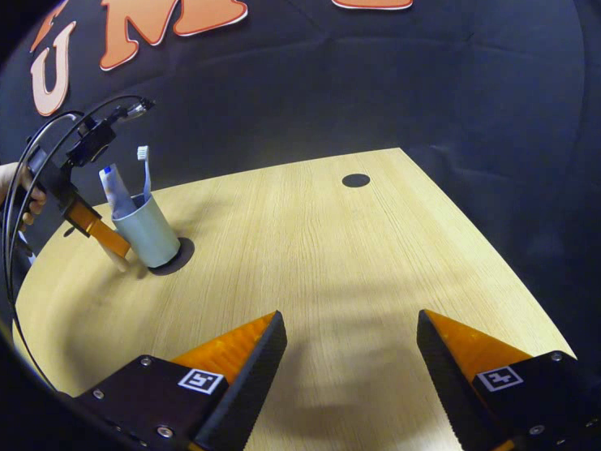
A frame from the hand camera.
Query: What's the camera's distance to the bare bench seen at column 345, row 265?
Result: Approx. 0.32 metres.
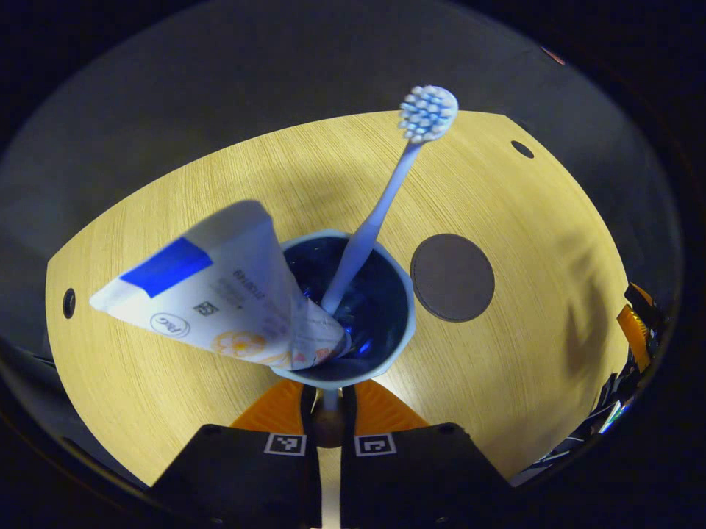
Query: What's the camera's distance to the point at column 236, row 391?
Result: Approx. 0.21 metres.
